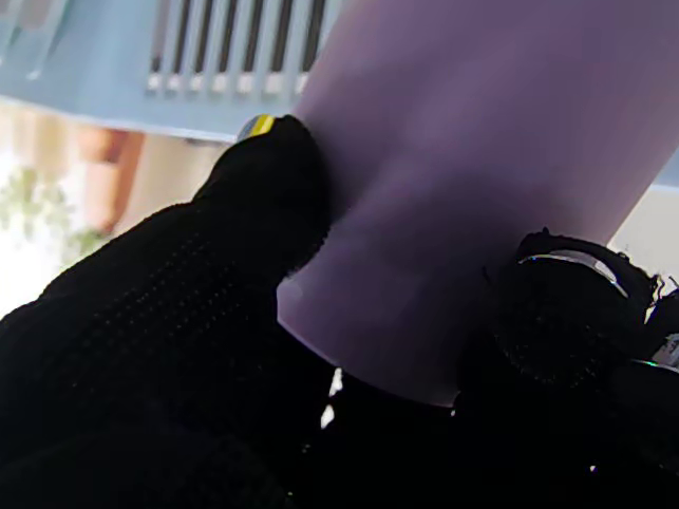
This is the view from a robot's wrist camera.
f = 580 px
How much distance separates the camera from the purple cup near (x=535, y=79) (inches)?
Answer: The depth is 4.0 in.
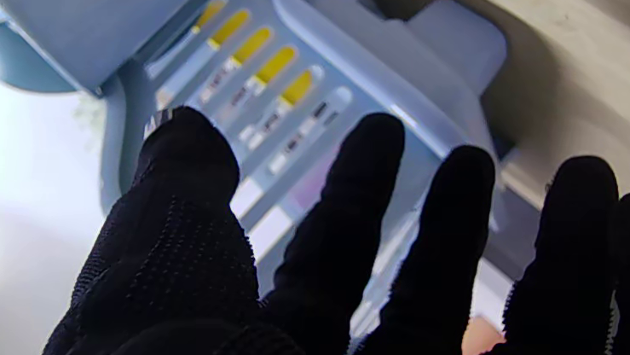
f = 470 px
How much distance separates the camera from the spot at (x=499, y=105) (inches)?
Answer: The depth is 12.6 in.
